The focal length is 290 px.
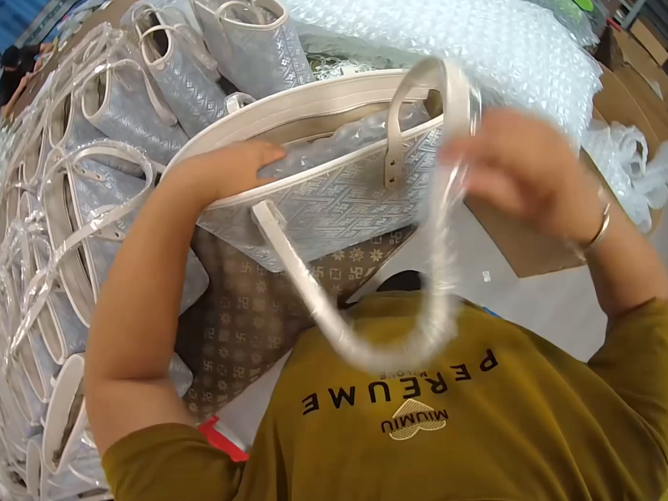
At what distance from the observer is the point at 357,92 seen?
0.985 ft

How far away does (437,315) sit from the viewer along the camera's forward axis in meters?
0.160

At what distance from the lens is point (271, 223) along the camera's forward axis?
25.3 centimetres

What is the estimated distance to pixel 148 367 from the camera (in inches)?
7.34

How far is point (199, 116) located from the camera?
0.492 metres

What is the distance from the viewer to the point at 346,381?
21.4 centimetres

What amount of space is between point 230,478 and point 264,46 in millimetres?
512

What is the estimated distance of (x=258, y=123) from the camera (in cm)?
30.9

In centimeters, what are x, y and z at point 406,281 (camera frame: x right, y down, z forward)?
(17.7, 7.5, 69.4)

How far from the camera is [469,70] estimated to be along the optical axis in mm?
396

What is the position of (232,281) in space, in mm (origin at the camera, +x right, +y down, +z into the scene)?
(-190, 57, 521)

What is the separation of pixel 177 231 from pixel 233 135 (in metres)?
0.151

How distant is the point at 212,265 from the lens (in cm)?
52.9

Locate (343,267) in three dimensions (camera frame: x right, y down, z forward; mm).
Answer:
(17, 29, 508)
